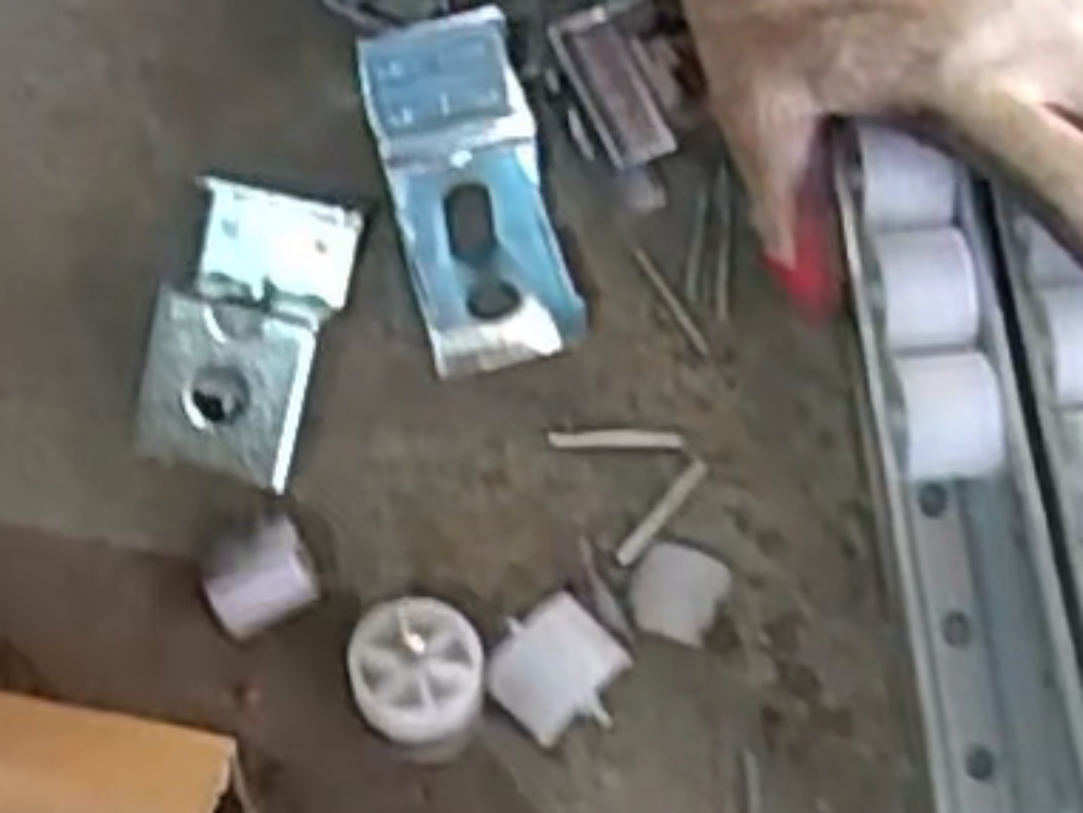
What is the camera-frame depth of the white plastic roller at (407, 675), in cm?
49.6
